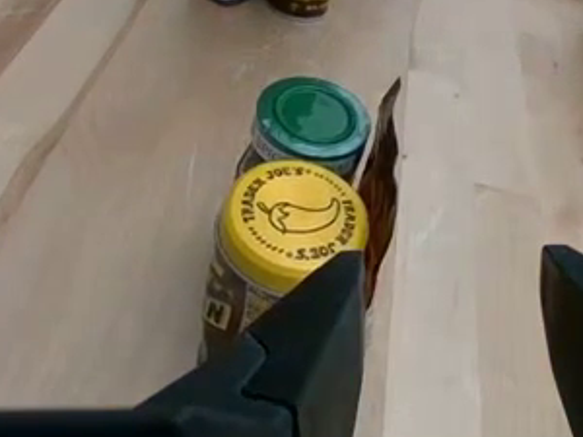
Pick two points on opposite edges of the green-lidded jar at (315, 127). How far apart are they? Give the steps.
Actual size ≈ 4.3 cm
Endpoints: (253, 124), (368, 131)
Apparent size = √((368 − 253)² + (131 − 124)²) = 115 px
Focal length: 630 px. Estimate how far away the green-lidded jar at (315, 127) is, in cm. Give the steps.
Distance from the camera = focal length × actual size / apparent size = 630 × 4.3 / 115 = 23.6 cm
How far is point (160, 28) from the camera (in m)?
0.409
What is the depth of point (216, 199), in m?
0.332
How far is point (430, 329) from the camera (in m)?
0.316
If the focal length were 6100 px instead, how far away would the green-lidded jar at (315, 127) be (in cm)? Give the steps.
Distance from the camera = focal length × actual size / apparent size = 6100 × 4.3 / 115 = 228.1 cm
